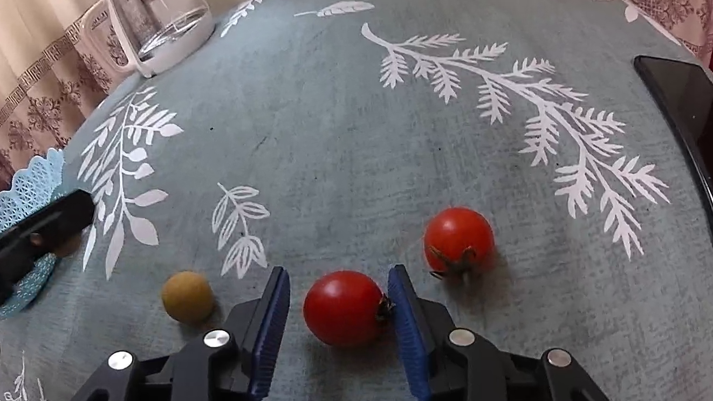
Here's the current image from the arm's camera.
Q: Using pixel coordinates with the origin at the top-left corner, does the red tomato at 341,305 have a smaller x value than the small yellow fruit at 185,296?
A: no
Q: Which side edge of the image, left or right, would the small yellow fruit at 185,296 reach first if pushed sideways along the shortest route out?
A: left
